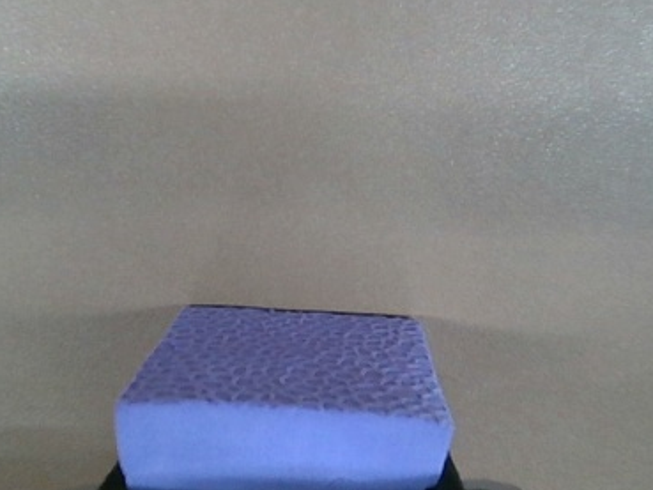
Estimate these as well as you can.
- Find the depth of the purple block at pixel 284,430. Report lengths in inches.
- 5 inches
- In three-dimensional space, how far apart are the spot at 92,384 and the purple block at pixel 284,430, in inches?
- 3 inches
- The spot at 294,160 or the spot at 402,455: which one is farther away from the camera?
- the spot at 294,160
- Has the spot at 499,227 got more than 10 inches of space between it and the camera?
- no
- Depth of the spot at 517,57 from the viewer, in inches?
- 7 inches
- Find the distance between the spot at 307,6 and the camera. Report lengths in inches.
- 7 inches
